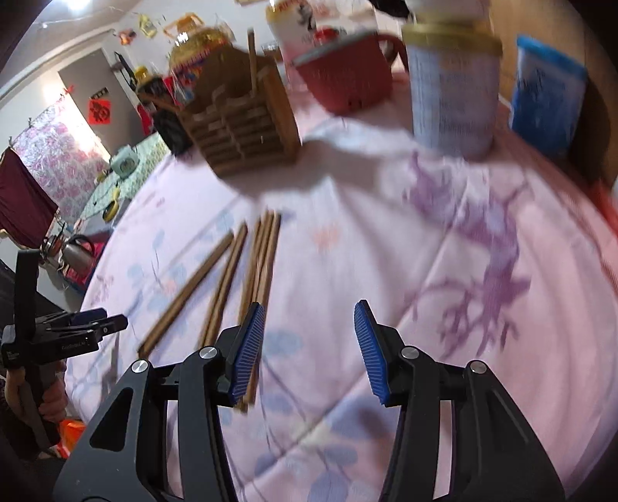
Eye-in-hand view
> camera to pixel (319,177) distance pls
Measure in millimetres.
290 mm from the camera.
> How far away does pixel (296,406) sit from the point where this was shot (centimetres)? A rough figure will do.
15 cm from the camera.
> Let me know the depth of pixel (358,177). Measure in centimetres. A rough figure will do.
27 cm.
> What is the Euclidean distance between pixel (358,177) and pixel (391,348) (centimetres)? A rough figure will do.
About 23 cm.
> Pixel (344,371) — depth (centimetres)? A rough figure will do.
The camera is 16 cm from pixel (344,371).
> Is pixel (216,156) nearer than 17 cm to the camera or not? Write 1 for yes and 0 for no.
0
